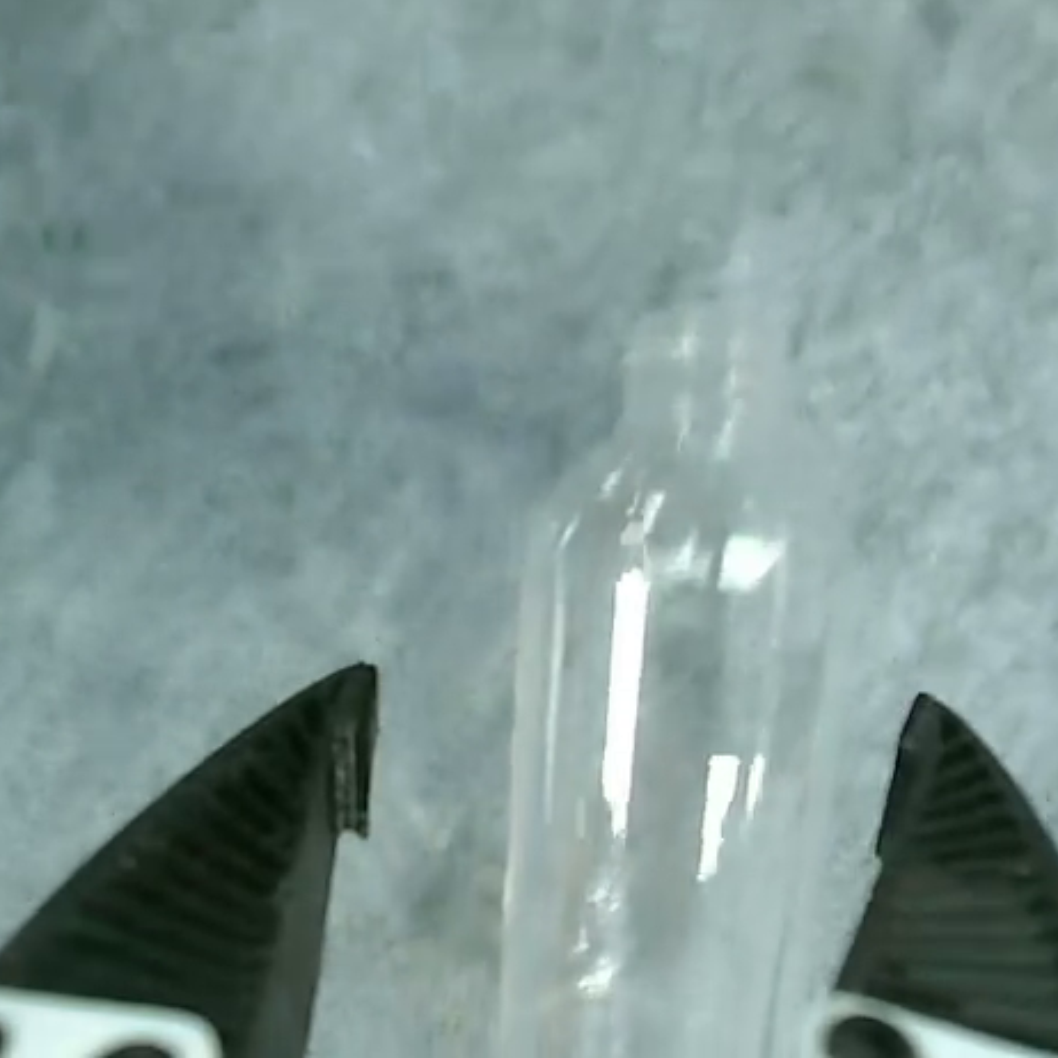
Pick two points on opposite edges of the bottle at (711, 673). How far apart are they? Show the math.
True size ≈ 4.7 cm
Edge pixels: (518, 665), (822, 679)
Size in pixels = sqrt((822 - 518)^2 + (679 - 665)^2) = 304 px
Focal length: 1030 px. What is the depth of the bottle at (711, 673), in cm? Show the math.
Depth = focal length * true size / size in pixels = 1030 * 4.7 / 304 = 15.9 cm
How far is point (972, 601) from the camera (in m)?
0.16
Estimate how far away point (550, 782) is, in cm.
16.1
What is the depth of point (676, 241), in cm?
14.2
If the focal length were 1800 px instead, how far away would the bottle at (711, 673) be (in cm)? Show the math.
Depth = focal length * true size / size in pixels = 1800 * 4.7 / 304 = 27.8 cm
